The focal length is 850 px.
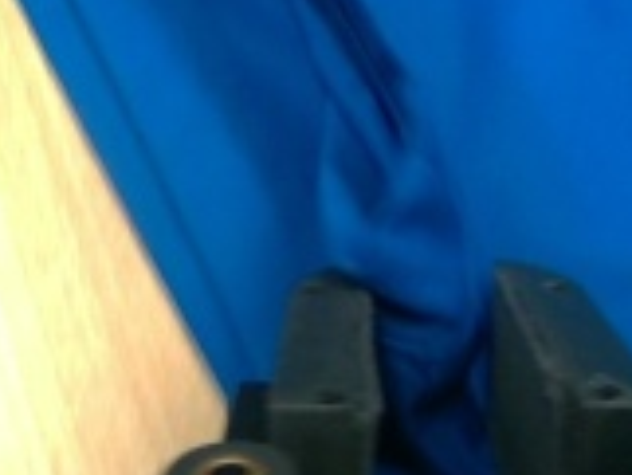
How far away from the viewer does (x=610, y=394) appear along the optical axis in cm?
7.4

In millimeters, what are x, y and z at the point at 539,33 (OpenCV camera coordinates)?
(36, -32, 136)

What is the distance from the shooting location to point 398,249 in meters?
0.10

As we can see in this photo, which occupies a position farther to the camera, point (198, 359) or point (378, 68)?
point (378, 68)

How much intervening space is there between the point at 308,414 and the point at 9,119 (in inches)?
3.09

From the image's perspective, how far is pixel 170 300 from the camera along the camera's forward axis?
10.2 cm

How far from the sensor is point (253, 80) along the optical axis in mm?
124

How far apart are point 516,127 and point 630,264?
2.6 cm

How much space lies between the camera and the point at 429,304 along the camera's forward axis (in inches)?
3.91

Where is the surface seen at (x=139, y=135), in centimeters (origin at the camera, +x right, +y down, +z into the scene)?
(-2.4, -1.4, 11.6)

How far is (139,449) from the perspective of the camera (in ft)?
0.37

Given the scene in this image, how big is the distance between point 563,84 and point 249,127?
1.94 inches

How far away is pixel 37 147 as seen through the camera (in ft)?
0.42

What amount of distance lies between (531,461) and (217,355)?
0.126ft

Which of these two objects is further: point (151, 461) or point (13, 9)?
point (13, 9)

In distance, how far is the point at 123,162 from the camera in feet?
0.37

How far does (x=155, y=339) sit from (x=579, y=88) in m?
0.07

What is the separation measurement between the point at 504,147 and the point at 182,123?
4.5 centimetres

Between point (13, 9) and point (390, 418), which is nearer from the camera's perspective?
point (390, 418)

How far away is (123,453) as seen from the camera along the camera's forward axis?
11.1 cm

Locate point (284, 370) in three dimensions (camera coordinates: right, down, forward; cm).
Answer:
(-0.3, 1.3, 8.0)
